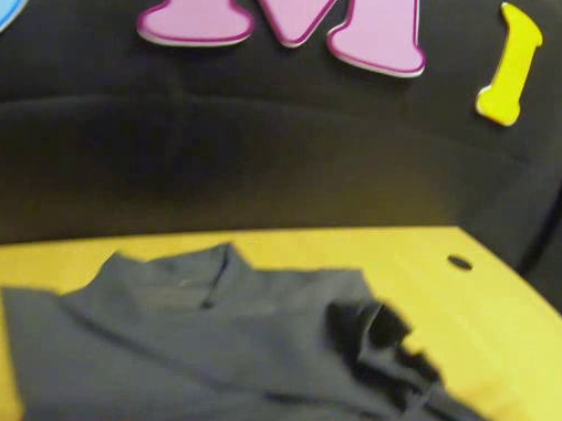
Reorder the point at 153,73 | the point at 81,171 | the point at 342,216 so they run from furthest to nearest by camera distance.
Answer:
the point at 342,216 > the point at 81,171 > the point at 153,73

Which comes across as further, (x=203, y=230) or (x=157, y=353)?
(x=203, y=230)

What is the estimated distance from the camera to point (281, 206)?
0.539m

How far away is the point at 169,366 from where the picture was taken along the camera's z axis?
10.24 inches

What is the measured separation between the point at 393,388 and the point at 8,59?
518 mm

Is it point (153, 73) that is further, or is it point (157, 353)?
point (153, 73)

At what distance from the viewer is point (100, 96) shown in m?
0.335

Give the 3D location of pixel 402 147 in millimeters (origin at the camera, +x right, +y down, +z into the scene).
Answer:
(189, -114, 519)

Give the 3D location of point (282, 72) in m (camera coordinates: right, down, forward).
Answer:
(0.012, -0.182, 0.386)

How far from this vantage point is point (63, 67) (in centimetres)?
29.7

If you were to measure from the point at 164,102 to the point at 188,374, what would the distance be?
0.320m

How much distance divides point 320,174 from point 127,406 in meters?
0.414

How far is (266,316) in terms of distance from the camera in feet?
1.150

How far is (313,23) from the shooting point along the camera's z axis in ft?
1.158

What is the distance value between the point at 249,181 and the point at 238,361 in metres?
0.284

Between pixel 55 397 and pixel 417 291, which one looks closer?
pixel 55 397

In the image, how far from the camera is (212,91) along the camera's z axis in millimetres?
378

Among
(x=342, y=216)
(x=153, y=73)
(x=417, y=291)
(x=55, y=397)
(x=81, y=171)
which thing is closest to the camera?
(x=55, y=397)

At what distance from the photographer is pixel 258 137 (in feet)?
1.442

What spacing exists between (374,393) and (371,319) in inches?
2.93

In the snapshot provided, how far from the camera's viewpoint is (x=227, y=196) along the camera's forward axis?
49.3 centimetres

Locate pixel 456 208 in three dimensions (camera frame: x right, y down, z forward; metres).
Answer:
(0.364, -0.024, 0.673)

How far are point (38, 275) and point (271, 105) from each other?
0.396m
